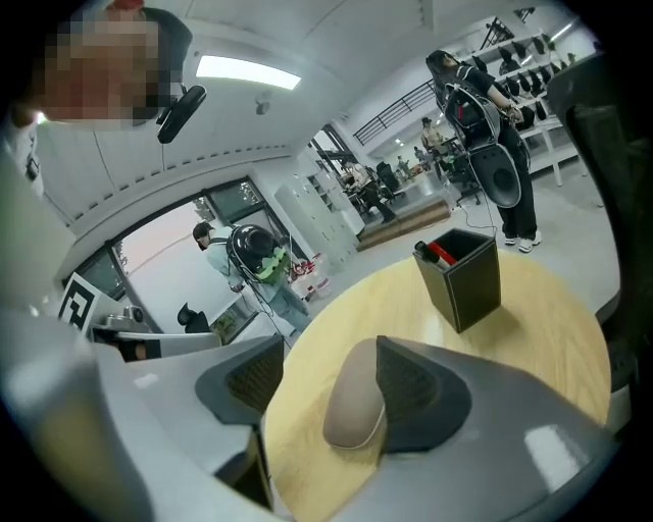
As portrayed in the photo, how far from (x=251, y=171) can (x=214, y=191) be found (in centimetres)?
75.2

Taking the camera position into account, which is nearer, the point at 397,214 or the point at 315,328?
the point at 315,328

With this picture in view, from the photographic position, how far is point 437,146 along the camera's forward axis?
7.088 ft

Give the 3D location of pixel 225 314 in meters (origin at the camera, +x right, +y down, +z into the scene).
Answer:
(-1.413, 0.762, 1.896)

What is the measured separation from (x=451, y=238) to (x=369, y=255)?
2327 millimetres

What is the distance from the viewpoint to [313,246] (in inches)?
102.72

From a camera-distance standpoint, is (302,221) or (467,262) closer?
(467,262)

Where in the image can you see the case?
[355,408]

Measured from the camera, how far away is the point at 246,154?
2217 millimetres

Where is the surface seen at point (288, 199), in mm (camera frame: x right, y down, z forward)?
(-605, -993, 2347)

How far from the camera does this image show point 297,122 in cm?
229.4

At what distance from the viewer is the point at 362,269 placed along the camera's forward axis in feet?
7.254

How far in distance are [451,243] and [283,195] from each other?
100.48 inches

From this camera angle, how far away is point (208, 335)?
4.94 inches

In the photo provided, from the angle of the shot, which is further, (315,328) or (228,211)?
(228,211)

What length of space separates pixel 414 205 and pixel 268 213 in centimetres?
266.5

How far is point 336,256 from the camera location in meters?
2.504

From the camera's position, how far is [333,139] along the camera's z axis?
4.351 m
